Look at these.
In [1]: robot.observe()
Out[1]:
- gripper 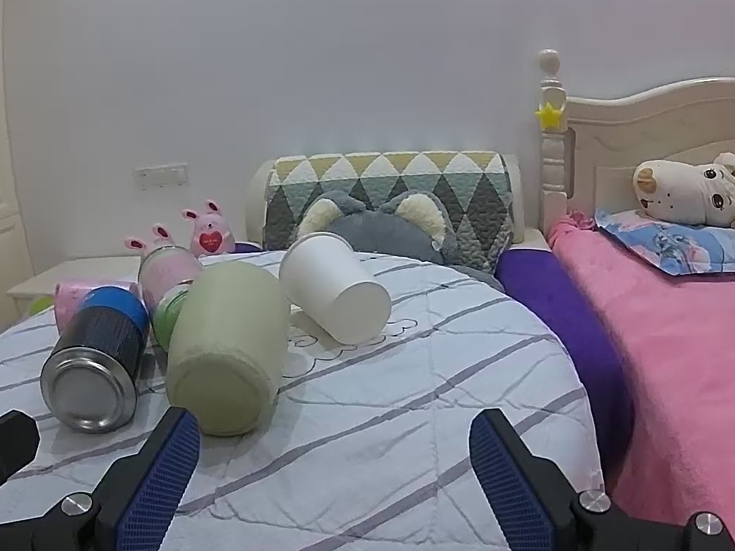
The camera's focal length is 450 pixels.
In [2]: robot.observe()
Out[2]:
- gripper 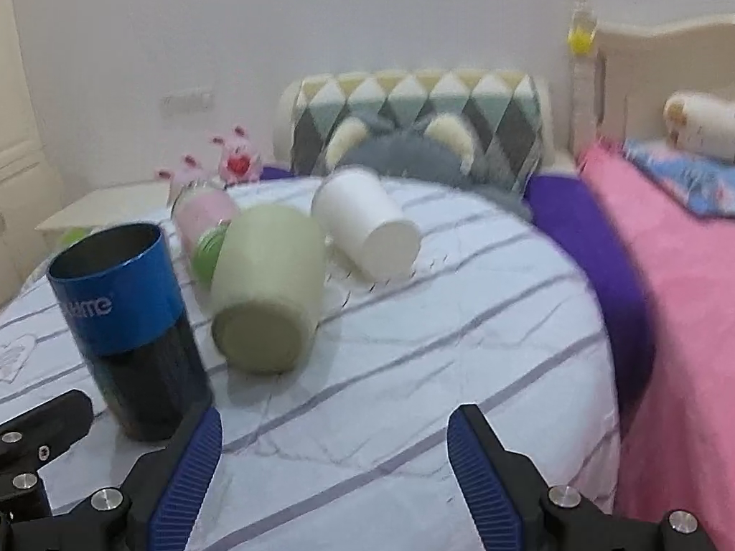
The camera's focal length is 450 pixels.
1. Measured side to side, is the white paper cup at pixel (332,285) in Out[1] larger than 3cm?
yes
